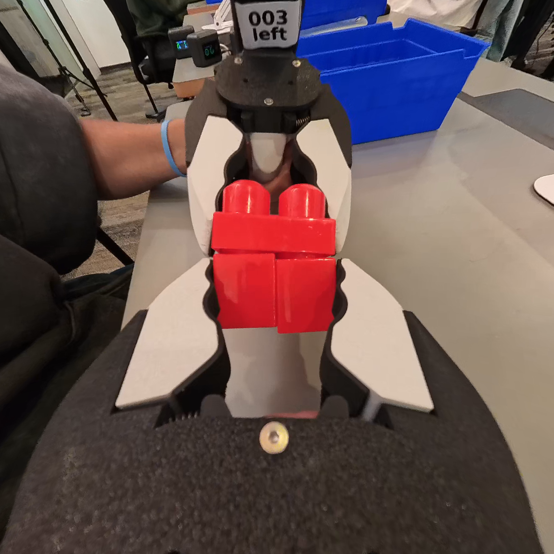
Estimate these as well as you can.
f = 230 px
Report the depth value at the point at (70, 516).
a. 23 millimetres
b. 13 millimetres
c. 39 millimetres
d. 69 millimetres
c. 39 millimetres
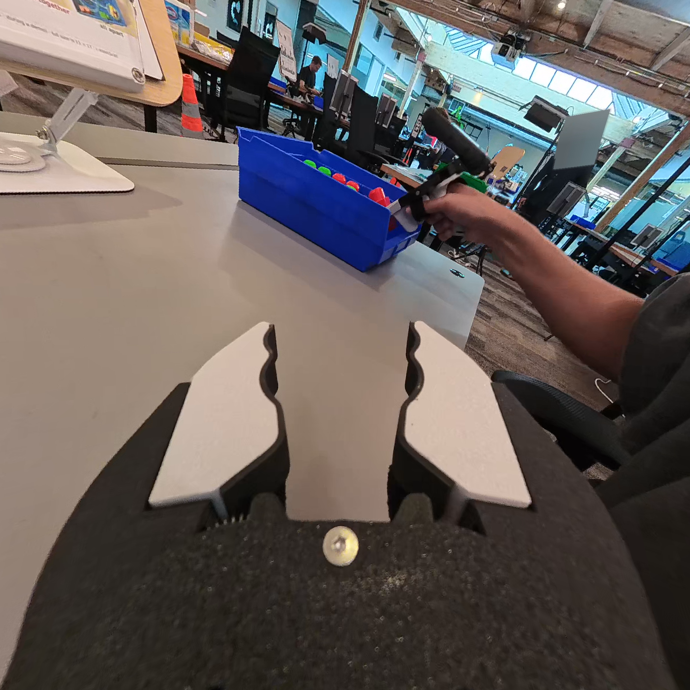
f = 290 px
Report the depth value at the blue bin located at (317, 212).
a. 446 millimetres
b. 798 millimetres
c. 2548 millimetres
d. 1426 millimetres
a. 446 millimetres
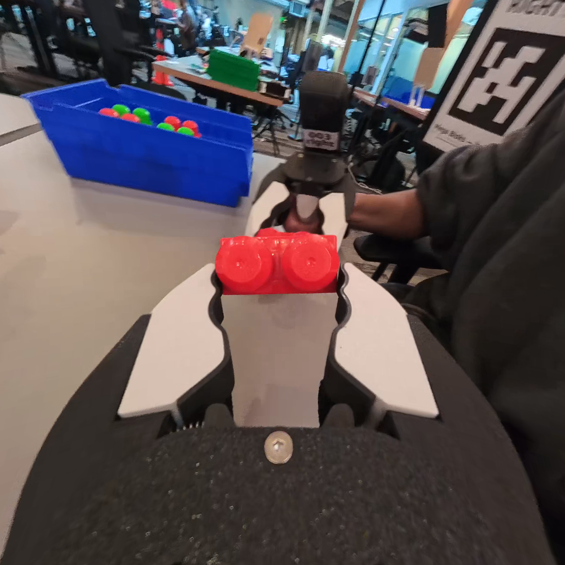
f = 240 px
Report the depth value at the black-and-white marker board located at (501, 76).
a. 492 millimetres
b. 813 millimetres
a. 492 millimetres
